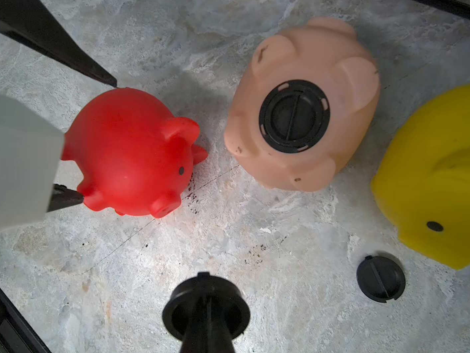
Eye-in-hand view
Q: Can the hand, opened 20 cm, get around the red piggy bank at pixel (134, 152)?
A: Yes.
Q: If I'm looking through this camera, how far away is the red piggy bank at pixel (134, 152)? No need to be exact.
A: Roughly 7 in.
